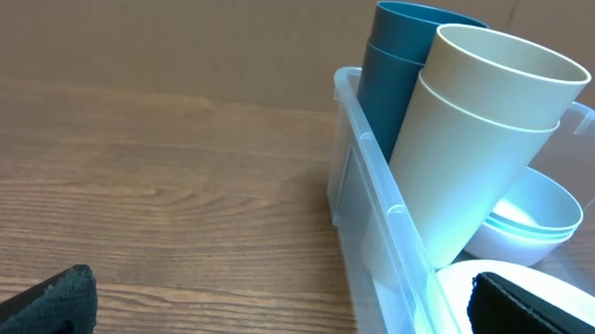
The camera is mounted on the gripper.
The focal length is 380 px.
distance from the surface at x=470, y=140 to the surface at x=99, y=115 is roughly 45.7 centimeters
The surface at x=416, y=149 and the surface at x=286, y=179 are 20.9 centimeters apart.
The distance between the lens and the surface at x=416, y=149 is 25.4 centimeters.
The surface at x=98, y=249 sits 30.9 centimeters from the camera.
From where the picture was taken, the surface at x=99, y=115 is about 49.5 centimeters away.
